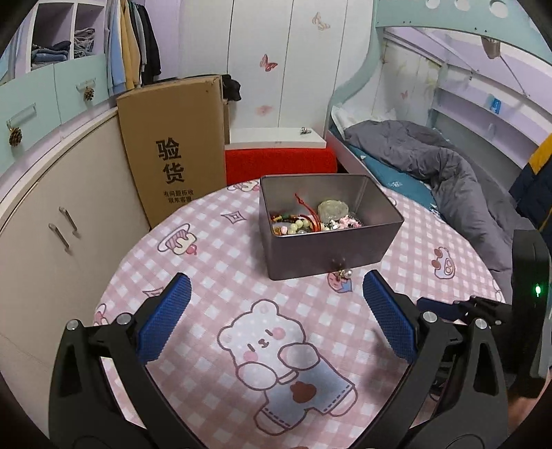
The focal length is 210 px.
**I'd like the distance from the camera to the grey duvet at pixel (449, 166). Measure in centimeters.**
81.5cm

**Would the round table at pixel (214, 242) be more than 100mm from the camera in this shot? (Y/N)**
Y

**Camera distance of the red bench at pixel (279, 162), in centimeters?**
134.6cm

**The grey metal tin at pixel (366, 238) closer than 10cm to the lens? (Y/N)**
N

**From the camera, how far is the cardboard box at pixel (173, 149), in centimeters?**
79.6cm

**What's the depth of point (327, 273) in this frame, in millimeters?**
225mm

